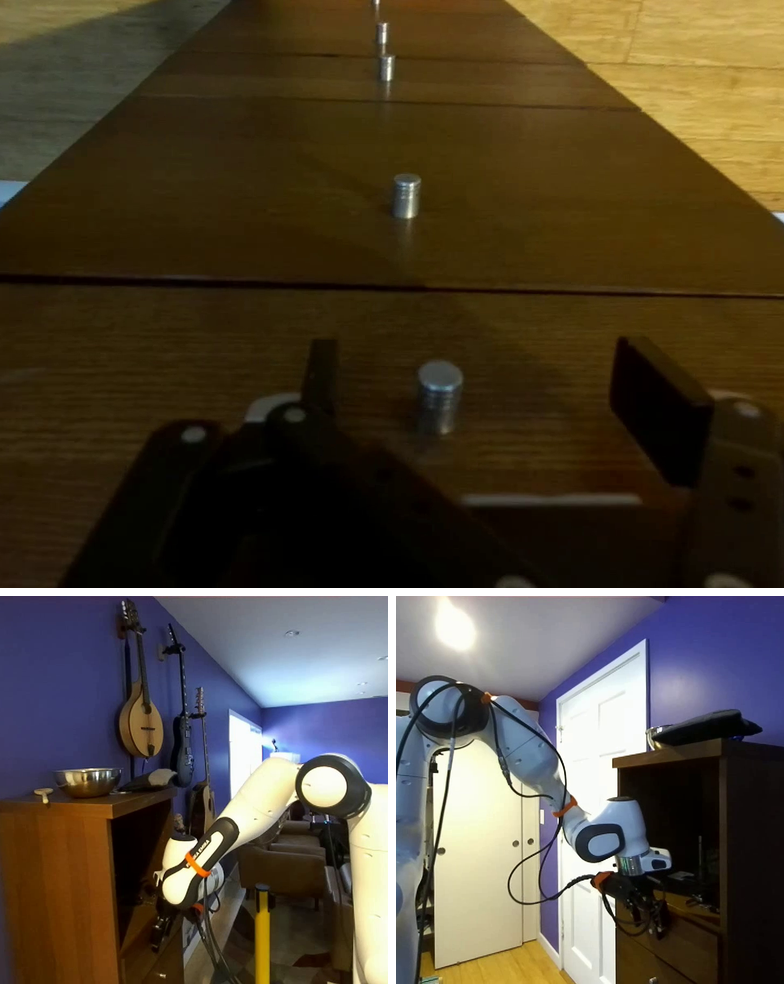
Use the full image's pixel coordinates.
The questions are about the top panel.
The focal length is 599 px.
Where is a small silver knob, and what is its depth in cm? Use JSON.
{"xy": [439, 399], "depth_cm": 15.5}
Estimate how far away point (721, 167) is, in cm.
116.2
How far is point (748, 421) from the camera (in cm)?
11.4
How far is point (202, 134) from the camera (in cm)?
34.4
